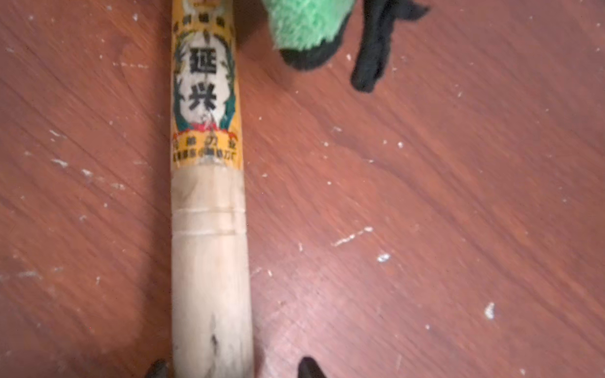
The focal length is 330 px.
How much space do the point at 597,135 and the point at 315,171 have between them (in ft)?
0.563

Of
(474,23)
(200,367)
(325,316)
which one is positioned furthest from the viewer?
(474,23)

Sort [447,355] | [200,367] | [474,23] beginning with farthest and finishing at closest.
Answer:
[474,23] > [447,355] > [200,367]

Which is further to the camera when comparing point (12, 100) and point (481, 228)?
point (481, 228)

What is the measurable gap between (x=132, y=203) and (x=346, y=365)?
0.093 meters

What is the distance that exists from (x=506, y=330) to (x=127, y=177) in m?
0.166

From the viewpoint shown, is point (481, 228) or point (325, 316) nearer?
point (325, 316)

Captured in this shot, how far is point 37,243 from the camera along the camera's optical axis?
8.6 centimetres

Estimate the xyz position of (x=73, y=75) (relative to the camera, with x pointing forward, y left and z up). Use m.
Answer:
(0.097, 0.077, 0.036)

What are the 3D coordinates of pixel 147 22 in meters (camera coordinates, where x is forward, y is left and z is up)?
(0.111, 0.057, 0.057)

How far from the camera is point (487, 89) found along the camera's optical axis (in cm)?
18.3

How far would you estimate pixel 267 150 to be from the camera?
4.91 inches

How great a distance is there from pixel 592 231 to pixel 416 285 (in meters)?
0.111

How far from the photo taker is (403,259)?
0.145m

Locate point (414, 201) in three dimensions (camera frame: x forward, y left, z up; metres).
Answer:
(0.152, -0.045, -0.005)

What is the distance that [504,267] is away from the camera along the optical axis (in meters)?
0.168

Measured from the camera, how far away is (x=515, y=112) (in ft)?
0.620

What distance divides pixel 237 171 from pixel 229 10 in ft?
0.168

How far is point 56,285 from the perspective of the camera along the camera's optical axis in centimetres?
8.7

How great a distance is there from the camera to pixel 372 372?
0.130m

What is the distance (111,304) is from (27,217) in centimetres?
3.6

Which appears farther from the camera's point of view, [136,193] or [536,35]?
[536,35]

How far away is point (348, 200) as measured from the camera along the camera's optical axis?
13.8 centimetres
